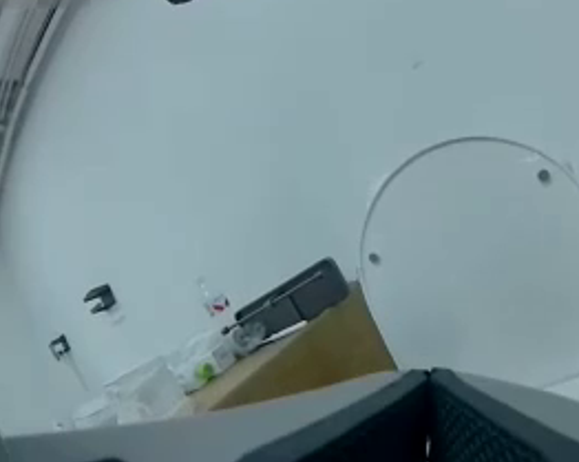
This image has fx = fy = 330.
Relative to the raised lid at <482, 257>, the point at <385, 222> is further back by 0.088 meters.
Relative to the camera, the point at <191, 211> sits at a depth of 1.194 meters.
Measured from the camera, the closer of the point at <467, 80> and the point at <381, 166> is the point at <467, 80>.
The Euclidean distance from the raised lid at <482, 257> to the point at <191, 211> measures 0.992 meters.
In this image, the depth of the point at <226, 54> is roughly 1.002 meters.
